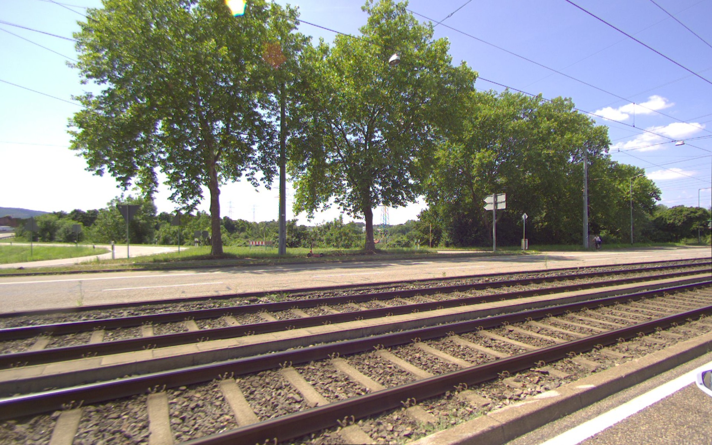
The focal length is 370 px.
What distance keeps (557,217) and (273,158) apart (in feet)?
120

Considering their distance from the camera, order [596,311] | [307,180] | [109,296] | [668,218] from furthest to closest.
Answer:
[668,218] → [307,180] → [109,296] → [596,311]

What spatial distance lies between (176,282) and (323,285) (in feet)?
15.8

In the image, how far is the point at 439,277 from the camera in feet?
36.1

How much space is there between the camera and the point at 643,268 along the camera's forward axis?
52.0ft

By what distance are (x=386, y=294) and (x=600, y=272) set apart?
400 inches

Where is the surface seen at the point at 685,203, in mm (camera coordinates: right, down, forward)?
(50483, -3212, 56371)

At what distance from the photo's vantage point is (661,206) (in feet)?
197

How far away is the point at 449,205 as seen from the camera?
4543cm

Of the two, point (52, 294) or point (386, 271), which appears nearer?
point (52, 294)

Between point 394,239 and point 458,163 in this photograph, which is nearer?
point 458,163

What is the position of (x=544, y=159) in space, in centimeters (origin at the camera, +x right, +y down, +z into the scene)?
(1960, -666, 3848)

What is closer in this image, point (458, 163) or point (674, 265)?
point (674, 265)

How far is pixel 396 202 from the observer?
25.2 m

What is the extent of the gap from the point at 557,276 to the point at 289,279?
30.3 feet

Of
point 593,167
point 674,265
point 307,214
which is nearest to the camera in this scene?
point 674,265

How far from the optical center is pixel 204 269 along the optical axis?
15.0m

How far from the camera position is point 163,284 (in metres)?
10.1

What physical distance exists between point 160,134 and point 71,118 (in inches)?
210

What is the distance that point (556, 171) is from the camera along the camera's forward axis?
3926 centimetres

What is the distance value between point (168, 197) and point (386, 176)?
14708 millimetres

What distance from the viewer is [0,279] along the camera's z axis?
37.9 ft

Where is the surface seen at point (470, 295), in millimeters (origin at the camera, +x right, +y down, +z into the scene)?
(2525, 1527, 8289)
